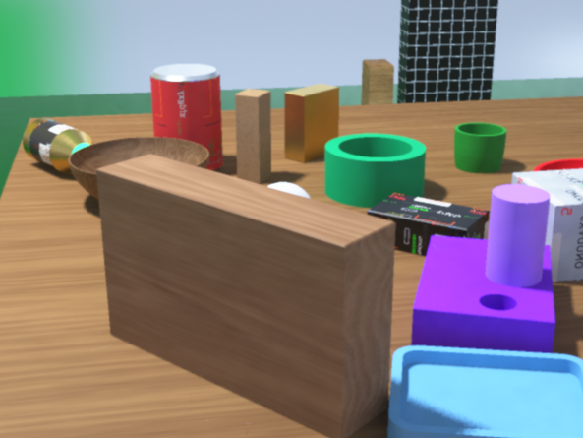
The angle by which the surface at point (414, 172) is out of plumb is 0°.
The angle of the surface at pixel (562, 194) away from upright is 90°.
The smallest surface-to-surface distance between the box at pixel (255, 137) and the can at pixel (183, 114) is 3.2 centimeters.
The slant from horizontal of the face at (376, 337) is 90°.
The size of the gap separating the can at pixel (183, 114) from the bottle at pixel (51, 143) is 5.9 centimeters.
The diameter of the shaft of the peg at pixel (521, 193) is 4.1 centimeters.
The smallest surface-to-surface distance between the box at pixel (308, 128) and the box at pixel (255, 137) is 5.9 centimeters.
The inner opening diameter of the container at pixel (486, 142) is 5.0 centimeters.
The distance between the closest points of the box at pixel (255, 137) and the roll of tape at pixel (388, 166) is 6.7 centimeters.
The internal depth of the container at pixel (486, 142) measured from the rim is 4.2 centimeters.
